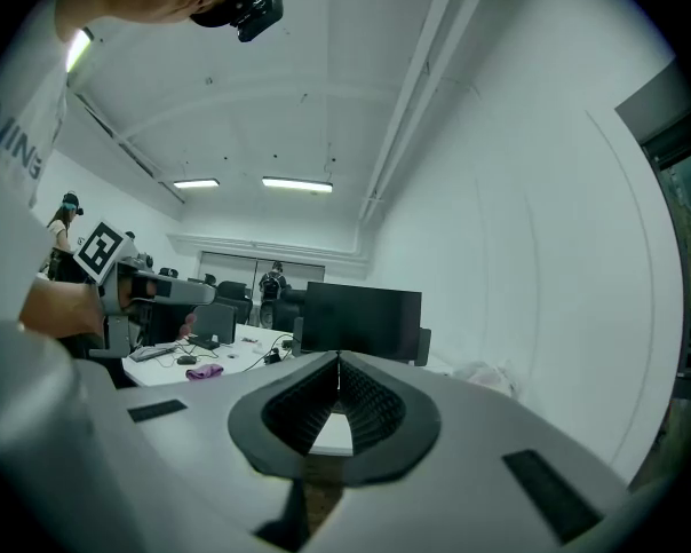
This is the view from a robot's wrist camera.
### Could you check if the point at 284,244 is closer to the camera than 2 metres? Return a boolean.
false

### How far away from the viewer does the point at 419,348 sit? Reply in plain English.
Estimated at 0.97 metres.

### The point at 359,232 and the point at 284,244: distance? Reply in plain English.
Looks like 1.73 metres.

### Estimate, in the real 3D scene, the distance from the point at 239,314 to the point at 200,220. Reply in plain English.
4.21 metres

